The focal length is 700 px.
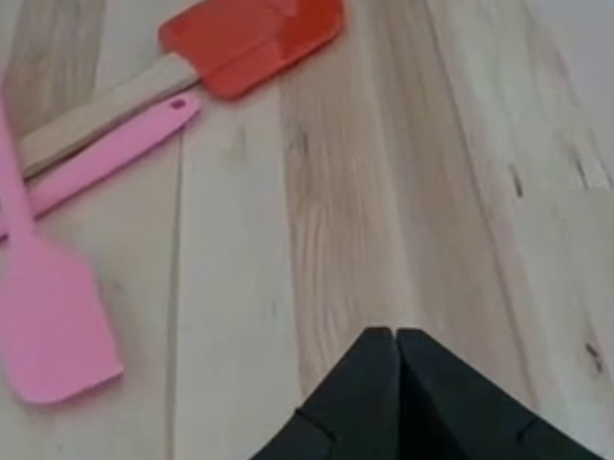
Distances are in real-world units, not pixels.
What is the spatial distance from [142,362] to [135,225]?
0.199 ft

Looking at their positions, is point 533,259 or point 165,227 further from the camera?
point 165,227

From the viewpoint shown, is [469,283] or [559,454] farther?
[469,283]

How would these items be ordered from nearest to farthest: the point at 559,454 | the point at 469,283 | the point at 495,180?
1. the point at 559,454
2. the point at 469,283
3. the point at 495,180

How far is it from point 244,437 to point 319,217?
0.301ft

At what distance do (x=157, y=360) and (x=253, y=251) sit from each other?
0.055 metres

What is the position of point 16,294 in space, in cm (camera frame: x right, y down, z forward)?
(-10.9, 2.4, 26.4)

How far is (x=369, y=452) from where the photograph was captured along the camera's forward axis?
0.212 ft

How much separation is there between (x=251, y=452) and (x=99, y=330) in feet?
0.237

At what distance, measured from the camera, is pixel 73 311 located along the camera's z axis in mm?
259

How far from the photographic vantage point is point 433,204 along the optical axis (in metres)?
0.278

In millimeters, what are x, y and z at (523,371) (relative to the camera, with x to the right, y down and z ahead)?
(74, 48, 236)

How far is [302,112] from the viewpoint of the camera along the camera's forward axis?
31.2cm

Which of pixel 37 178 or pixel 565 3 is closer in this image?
pixel 37 178

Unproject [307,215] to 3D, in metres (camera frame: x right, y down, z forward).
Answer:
(0.000, -0.006, 0.280)

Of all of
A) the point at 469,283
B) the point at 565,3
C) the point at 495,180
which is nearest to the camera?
the point at 469,283

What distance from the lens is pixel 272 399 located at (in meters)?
0.238

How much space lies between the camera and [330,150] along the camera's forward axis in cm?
29.8

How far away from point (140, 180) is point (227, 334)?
0.279ft

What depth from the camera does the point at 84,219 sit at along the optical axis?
0.947ft

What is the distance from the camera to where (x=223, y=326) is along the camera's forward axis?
256 mm

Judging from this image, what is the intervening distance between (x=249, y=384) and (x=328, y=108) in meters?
0.132

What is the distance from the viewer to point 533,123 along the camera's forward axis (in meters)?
0.297
